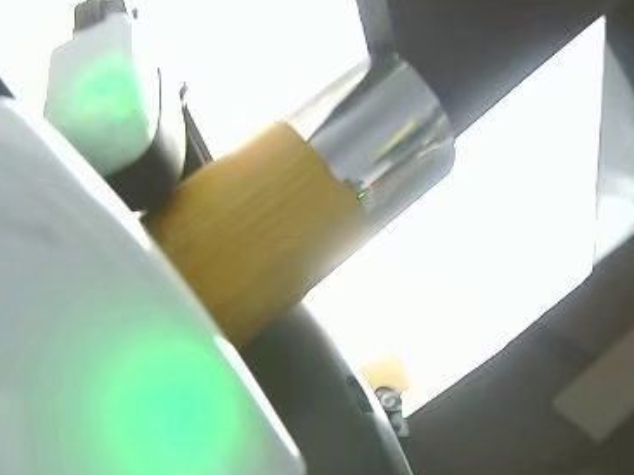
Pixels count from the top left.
**depth of the spot at pixel (485, 340)
In cm, please. A rough figure will do. Number only.**
69

**depth of the spot at pixel (553, 236)
In cm, please. A rough figure will do. Number only.**
66

**depth of the spot at pixel (352, 285)
In cm, please. A rough figure will do. Number only.**
52

**depth of the spot at pixel (537, 250)
In cm, please. A rough figure will do. Number only.**
66

**depth of the spot at pixel (250, 56)
In cm, please. A rough figure will do. Number only.**
36

**depth of the spot at pixel (570, 397)
In cm, please. A rough figure will do. Number only.**
202

**how far is it the spot at pixel (352, 285) to the spot at pixel (633, 394)
In cm, please. A rough figure will do. Number only.**
187

